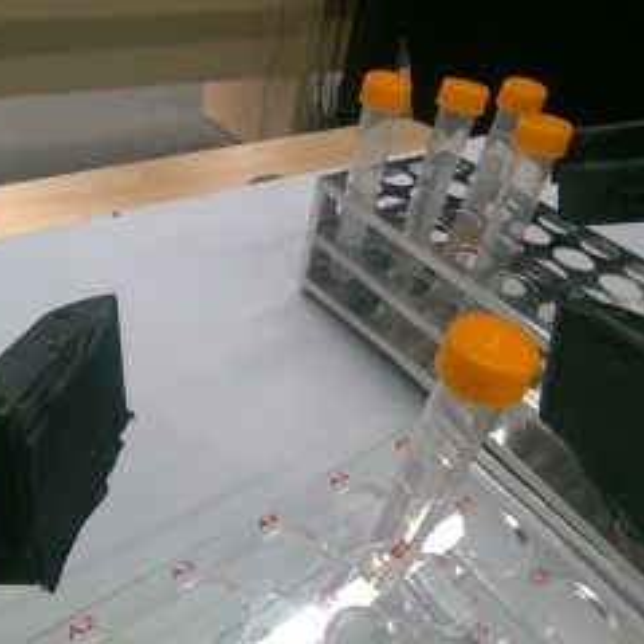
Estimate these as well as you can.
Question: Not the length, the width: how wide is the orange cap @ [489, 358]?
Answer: 0.8in

